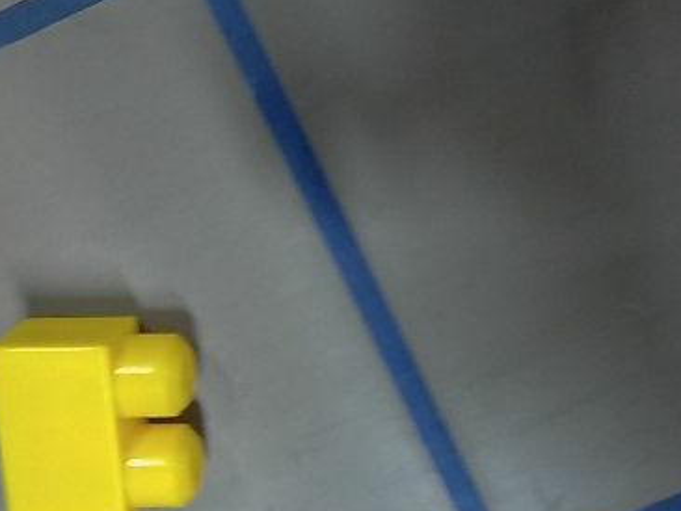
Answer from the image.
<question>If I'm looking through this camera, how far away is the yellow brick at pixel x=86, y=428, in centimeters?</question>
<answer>26.9 cm</answer>
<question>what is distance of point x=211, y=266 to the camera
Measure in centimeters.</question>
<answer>28.8 cm</answer>
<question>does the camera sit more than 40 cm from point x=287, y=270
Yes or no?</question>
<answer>no</answer>
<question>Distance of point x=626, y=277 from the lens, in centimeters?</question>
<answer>27.7 cm</answer>
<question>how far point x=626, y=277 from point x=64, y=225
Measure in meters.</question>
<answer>0.184 m</answer>
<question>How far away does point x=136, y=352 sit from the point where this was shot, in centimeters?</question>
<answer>27.1 cm</answer>
